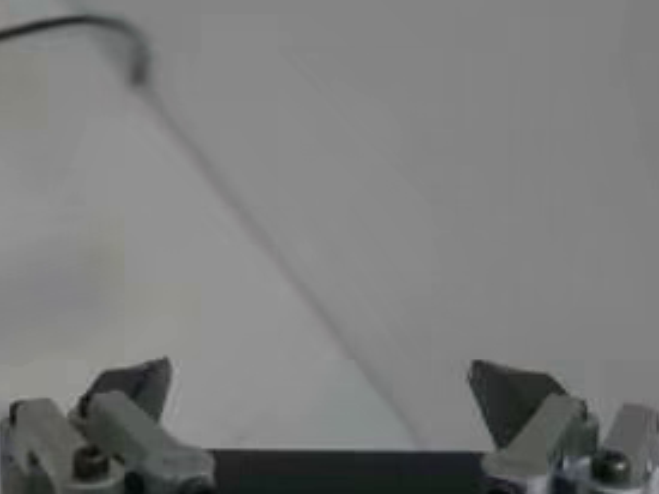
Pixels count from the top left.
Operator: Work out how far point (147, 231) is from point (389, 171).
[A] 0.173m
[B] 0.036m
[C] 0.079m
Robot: A
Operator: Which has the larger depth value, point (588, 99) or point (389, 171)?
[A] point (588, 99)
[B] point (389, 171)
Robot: B
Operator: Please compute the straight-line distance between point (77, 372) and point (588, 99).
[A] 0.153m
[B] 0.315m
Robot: B
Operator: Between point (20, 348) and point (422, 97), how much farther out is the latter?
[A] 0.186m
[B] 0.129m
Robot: B
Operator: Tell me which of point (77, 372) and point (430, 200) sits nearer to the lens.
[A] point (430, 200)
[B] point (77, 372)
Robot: B
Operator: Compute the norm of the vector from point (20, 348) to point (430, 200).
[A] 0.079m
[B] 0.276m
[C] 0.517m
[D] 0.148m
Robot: B
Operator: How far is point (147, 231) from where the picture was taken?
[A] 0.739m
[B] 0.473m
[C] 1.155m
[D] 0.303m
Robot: B
